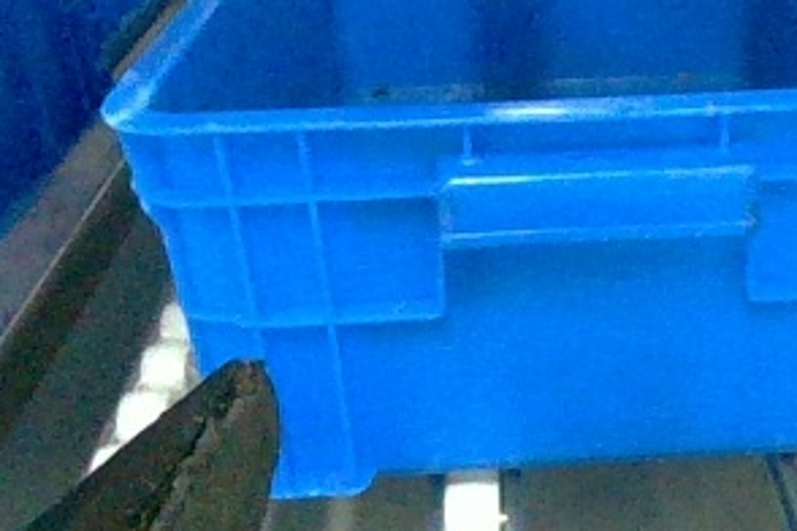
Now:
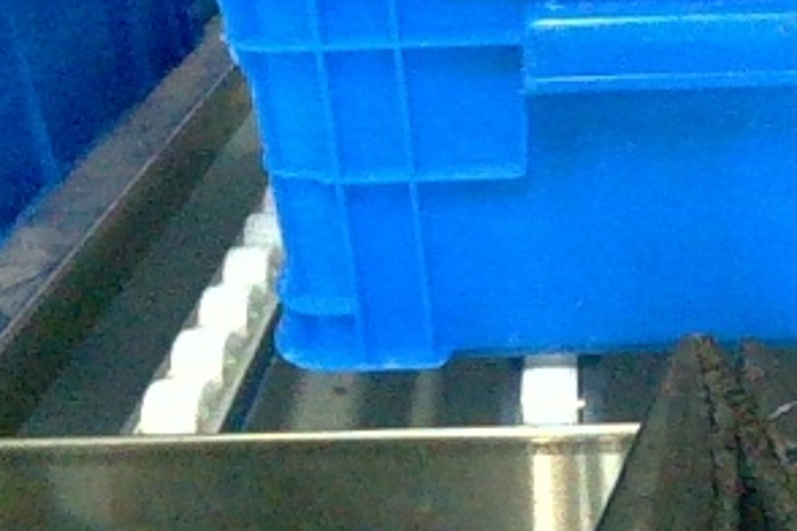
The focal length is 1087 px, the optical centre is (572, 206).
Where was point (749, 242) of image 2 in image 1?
[664, 368]
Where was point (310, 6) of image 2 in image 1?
[222, 165]
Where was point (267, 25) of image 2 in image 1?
[177, 178]
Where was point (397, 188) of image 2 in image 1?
[315, 330]
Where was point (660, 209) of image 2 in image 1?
[576, 342]
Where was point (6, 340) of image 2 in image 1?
out of view
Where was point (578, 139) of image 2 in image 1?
[495, 281]
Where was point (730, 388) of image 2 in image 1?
on the gripper
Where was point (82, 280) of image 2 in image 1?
out of view
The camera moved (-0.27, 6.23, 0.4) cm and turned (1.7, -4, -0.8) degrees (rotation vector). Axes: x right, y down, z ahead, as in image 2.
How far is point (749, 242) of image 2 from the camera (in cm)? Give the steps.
Match in image 1: (664, 368)
Lens distortion: small
Corrected for the turn = (664, 368) rotated by (-1.7, 4, 0.8) degrees = (739, 404)
Disparity in y = 404 - 242 = 162 px
Pixels from centre = 404 - 206 = 198 px
Depth = (focal length * move down - pixels from centre * move ahead) / disparity = (1087 * 6.23 - 198 * 0.4) / 162 = (6772.01 - 79.2) / 162 = 6692.81 / 162 = 41.3 cm
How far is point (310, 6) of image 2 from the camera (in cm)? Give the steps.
Match in image 1: (222, 165)
Lens distortion: small
Corrected for the turn = (222, 165) rotated by (-1.7, 4, 0.8) degrees = (305, 194)
Disparity in y = 194 - 6 = 188 px
Pixels from centre = 194 - 206 = -12 px
Depth = (focal length * move down - pixels from centre * move ahead) / disparity = (1087 * 6.23 - (-12) * 0.4) / 188 = (6772.01 - (-4.8)) / 188 = 6776.81 / 188 = 36.0 cm
